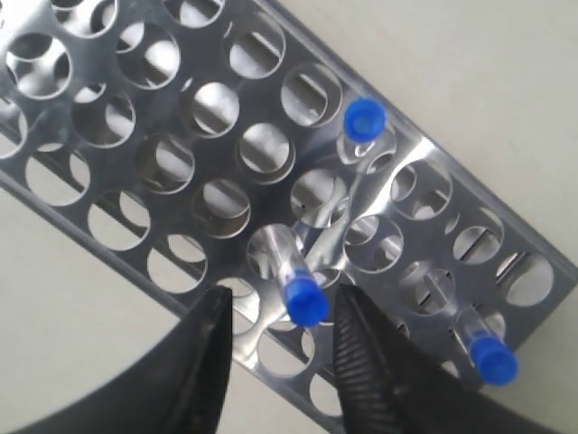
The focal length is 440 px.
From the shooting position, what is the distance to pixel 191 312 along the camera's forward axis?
0.323 ft

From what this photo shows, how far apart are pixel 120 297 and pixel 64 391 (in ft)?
0.220

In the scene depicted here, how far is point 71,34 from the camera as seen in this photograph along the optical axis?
15.3cm

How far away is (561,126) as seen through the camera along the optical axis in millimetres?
249

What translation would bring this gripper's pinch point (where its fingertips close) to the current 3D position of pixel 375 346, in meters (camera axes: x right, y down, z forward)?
(0.017, -0.003, -0.034)

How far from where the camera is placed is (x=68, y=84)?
0.506ft

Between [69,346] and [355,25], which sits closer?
[355,25]

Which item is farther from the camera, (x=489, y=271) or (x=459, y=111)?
(x=459, y=111)

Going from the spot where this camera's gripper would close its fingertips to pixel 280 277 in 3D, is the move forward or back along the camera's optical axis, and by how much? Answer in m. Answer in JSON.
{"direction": "forward", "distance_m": 0.025}

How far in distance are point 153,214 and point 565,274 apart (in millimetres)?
154

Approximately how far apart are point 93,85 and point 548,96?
0.229 m

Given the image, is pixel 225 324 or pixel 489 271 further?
pixel 489 271

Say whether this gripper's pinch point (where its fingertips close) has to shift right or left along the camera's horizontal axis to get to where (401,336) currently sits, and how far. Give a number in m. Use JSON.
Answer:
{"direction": "right", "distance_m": 0.023}

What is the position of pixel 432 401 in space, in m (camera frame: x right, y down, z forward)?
(0.022, 0.031, 0.068)

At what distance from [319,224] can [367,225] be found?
1.8 centimetres

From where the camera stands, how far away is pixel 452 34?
240mm

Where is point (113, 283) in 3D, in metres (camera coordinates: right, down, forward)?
(-0.099, 0.048, 0.254)

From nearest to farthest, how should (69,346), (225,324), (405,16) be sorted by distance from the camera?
(225,324) → (405,16) → (69,346)

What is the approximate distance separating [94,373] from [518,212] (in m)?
0.262

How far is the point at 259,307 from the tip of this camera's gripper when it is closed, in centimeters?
5.1

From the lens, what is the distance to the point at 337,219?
0.165 meters

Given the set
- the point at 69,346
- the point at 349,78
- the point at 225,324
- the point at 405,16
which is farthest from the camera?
the point at 69,346

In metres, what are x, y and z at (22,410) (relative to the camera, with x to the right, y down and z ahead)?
(-0.157, 0.125, 0.265)

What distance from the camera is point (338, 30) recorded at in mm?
239

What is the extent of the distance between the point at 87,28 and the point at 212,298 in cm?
11.0

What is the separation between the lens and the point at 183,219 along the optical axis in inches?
6.41

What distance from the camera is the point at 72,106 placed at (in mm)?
156
